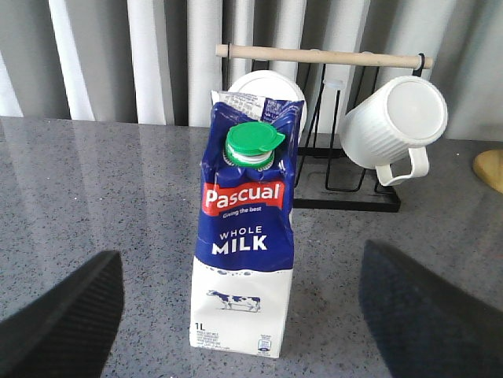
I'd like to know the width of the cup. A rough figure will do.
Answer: About 11 cm.
